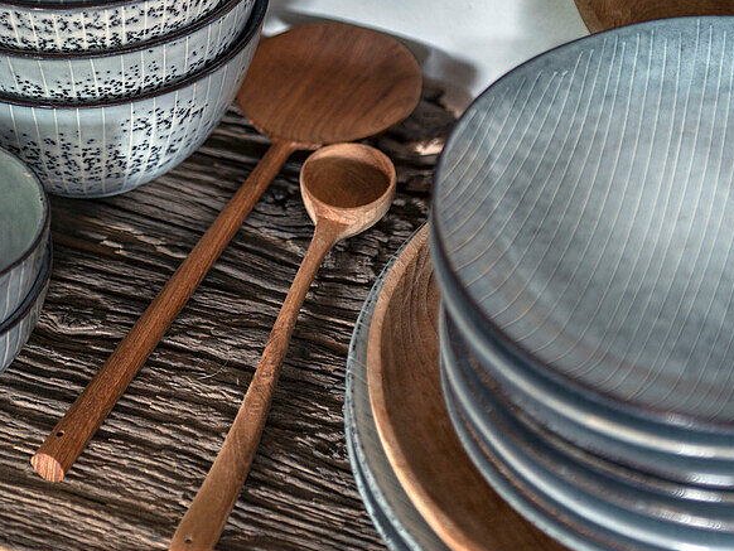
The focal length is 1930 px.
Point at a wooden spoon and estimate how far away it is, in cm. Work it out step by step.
Pixel: (294, 117)
Endpoints: (40, 472), (372, 30)
Size in the image = sqrt((372 - 40)**2 + (472 - 30)**2) = 553 px
Real size ~ 24.0 cm
Distance = focal length * real size / size in the image = 1930 * 24.0 / 553 = 83.8 cm
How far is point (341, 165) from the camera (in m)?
0.812
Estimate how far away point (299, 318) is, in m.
0.763
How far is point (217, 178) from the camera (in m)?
0.821
